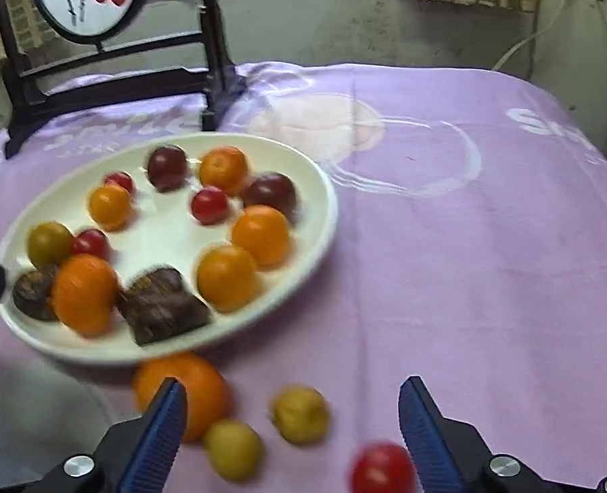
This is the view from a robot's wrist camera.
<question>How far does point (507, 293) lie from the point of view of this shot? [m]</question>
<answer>Its depth is about 0.234 metres.</answer>
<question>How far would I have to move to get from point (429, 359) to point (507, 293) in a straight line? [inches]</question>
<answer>That's roughly 2.9 inches.</answer>
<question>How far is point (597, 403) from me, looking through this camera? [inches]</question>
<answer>6.6 inches from the camera.</answer>
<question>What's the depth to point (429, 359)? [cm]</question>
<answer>Somewhere near 20.7 centimetres.</answer>
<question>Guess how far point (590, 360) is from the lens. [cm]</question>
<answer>Estimated at 18.9 centimetres.</answer>
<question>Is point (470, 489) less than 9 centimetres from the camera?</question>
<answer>yes</answer>
